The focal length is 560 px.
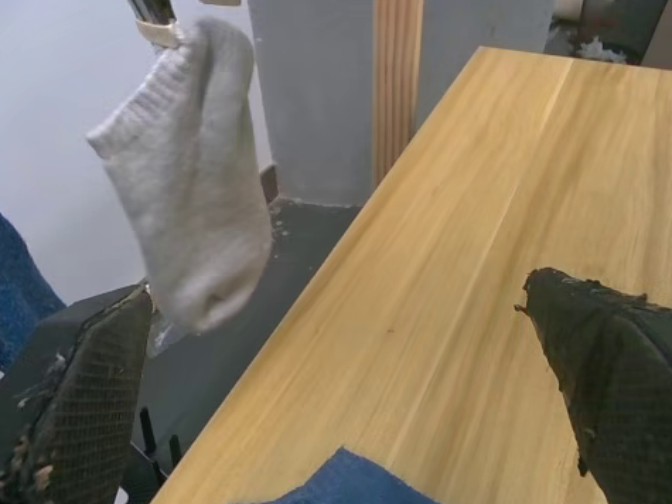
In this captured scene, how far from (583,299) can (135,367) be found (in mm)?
74

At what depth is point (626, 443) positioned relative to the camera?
0.08m

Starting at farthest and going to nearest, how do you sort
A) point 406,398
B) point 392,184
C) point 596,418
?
point 392,184, point 406,398, point 596,418

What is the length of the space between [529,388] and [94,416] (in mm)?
268

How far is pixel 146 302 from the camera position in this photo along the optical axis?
0.10 metres

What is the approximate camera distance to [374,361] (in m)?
0.32

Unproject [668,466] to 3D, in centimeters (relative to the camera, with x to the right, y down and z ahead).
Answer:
(4.1, 2.7, 7.1)

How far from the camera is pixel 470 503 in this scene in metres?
0.26

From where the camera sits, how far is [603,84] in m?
0.52

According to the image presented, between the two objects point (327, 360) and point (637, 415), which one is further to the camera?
point (327, 360)

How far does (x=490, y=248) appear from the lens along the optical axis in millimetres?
371

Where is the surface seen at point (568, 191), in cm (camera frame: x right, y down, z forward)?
(16.6, -4.3, 40.9)

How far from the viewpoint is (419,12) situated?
1.592 ft

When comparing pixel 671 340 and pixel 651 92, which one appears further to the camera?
pixel 651 92

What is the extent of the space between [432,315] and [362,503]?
0.384 ft

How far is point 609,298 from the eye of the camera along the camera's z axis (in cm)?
8.8

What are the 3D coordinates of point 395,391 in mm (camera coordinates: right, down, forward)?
(31, 75, 302)

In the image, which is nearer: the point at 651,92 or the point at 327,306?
the point at 327,306

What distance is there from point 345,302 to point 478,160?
6.88 inches

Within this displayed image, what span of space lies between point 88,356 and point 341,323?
0.882 ft

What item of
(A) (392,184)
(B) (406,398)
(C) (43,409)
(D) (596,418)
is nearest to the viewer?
(C) (43,409)

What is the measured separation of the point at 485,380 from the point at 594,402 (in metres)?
0.23

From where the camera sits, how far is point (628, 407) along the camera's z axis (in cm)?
7.9
